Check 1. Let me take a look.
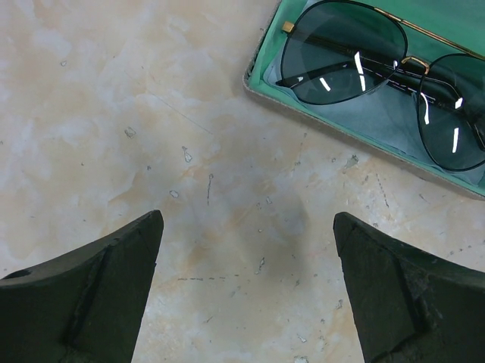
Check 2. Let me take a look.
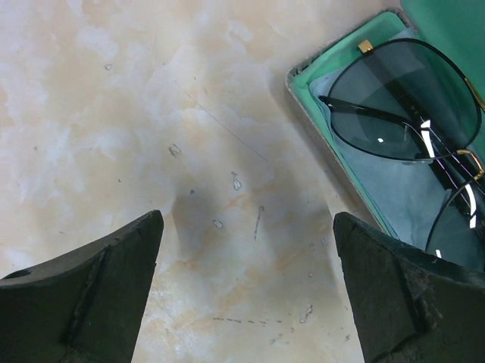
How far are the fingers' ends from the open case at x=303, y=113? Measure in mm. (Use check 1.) Distance is 68 millimetres.
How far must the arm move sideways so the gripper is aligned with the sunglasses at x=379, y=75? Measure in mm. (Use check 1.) For the sunglasses at x=379, y=75: 72 millimetres right.
